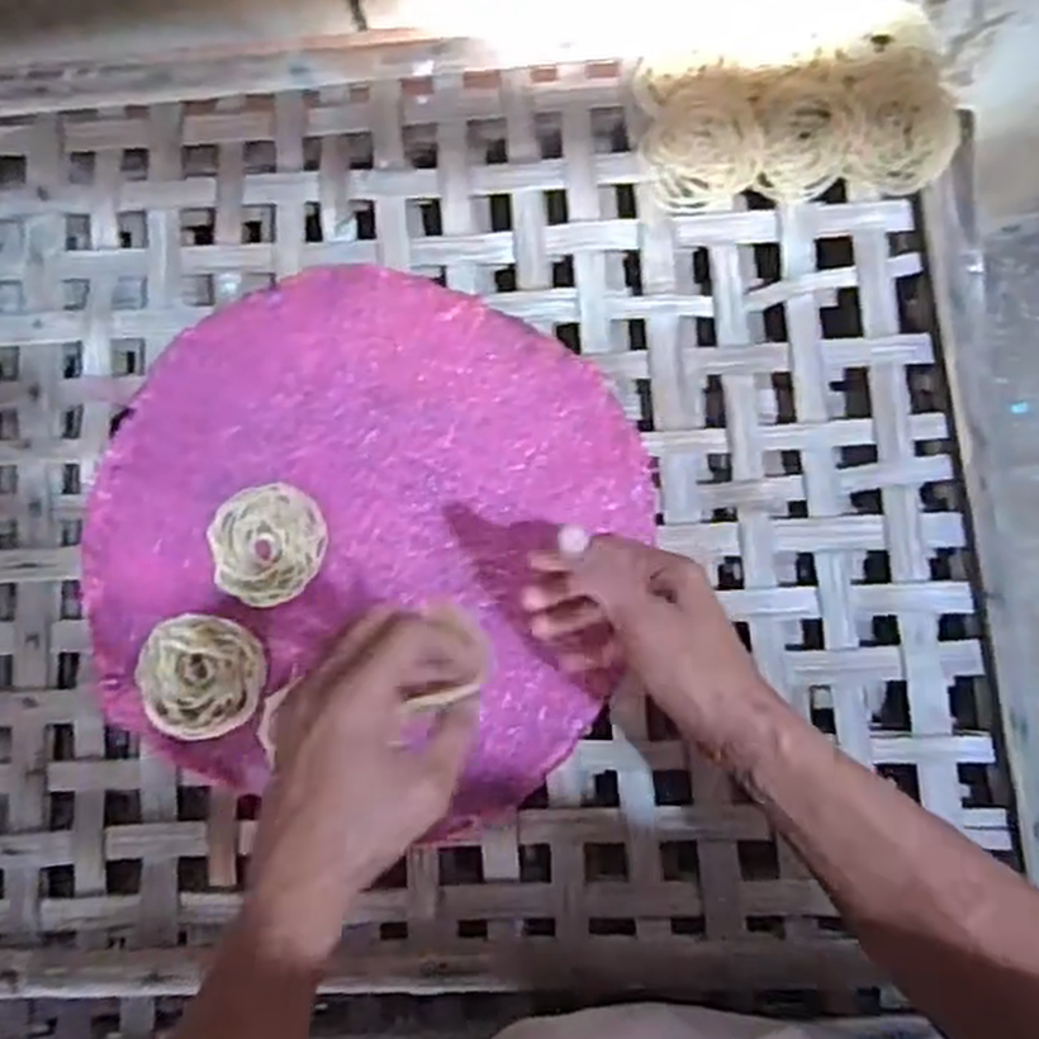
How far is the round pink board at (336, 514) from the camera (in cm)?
63.7
